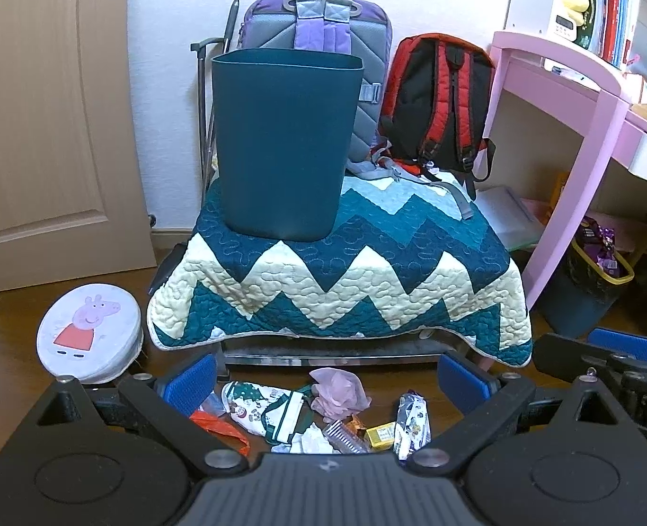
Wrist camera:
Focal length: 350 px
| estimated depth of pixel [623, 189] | 106 cm |
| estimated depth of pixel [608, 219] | 108 cm |
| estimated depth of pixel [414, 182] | 82 cm |
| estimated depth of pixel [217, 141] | 51 cm |
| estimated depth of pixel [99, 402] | 8 cm |
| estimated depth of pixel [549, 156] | 99 cm |
